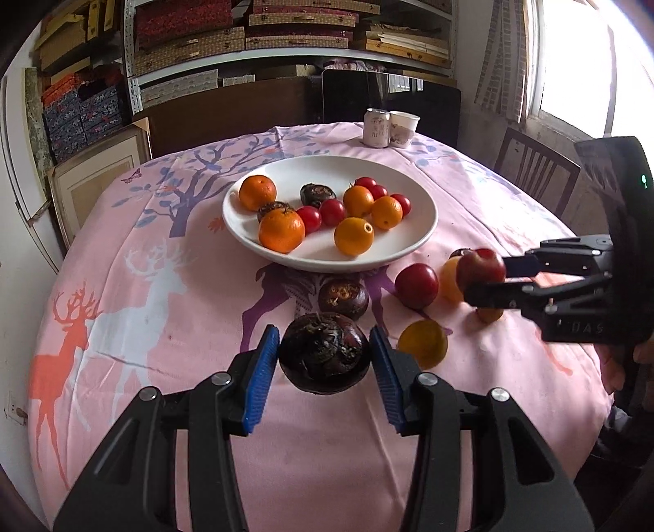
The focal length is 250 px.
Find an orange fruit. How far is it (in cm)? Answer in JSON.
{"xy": [352, 235], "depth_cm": 22.6}
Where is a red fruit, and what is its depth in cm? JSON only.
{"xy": [416, 283], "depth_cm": 19.6}
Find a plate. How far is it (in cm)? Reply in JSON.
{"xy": [285, 178], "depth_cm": 35.3}
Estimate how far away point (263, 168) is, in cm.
34.1
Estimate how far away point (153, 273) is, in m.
0.234
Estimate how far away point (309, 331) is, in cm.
10.7
